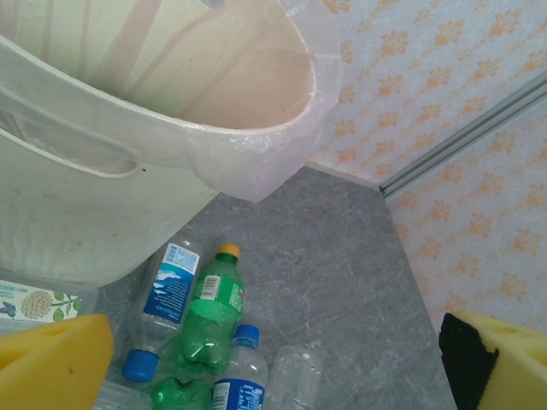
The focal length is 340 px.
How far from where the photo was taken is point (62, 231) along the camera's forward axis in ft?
0.76

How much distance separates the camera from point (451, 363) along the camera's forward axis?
8.4cm

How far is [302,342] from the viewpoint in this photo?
0.50 metres

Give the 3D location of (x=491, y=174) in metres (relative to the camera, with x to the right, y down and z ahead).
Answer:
(0.492, -0.069, 0.739)

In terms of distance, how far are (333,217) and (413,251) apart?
29.4 cm

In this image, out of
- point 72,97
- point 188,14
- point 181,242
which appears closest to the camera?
point 72,97

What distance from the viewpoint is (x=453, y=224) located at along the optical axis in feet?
2.58

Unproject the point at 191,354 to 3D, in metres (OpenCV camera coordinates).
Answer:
(-0.081, 0.155, 0.350)

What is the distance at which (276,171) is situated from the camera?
0.25 metres

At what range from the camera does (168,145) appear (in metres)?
0.16

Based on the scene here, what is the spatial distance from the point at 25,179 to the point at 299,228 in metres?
0.48

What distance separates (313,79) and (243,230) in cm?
32.6

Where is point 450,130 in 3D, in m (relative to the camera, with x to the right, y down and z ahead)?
(0.426, -0.177, 0.783)

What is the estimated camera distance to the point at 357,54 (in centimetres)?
57.2

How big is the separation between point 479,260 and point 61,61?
0.82 meters

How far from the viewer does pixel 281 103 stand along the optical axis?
284 millimetres

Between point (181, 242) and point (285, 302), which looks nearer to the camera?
point (181, 242)

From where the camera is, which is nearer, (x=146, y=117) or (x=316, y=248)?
(x=146, y=117)

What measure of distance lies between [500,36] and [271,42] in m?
0.51

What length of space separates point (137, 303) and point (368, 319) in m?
0.42

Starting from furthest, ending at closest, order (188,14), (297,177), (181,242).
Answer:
(297,177), (181,242), (188,14)

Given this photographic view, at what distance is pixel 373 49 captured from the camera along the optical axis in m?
0.57

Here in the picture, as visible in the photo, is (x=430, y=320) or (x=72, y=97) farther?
(x=430, y=320)
